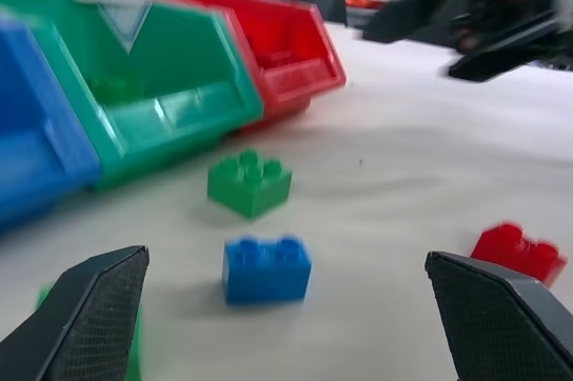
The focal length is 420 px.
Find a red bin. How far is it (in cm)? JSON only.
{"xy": [282, 38], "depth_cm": 37.3}
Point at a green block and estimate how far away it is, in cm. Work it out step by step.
Location: (250, 183)
Edge pixels: (216, 164), (285, 201)
Apparent size = √((285 − 216)² + (201 − 164)²) = 78 px
Physical size ≈ 4.1 cm
Distance = focal length × physical size ÷ apparent size = 420 × 4.1 ÷ 78 = 22.1 cm
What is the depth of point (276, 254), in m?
0.16
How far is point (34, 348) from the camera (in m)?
0.06
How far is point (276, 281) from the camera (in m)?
0.16
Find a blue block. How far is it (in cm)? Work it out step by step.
Location: (263, 272)
Edge pixels: (223, 271), (309, 269)
Apparent size = √((309 − 223)² + (271 − 269)²) = 86 px
Physical size ≈ 3.2 cm
Distance = focal length × physical size ÷ apparent size = 420 × 3.2 ÷ 86 = 15.6 cm
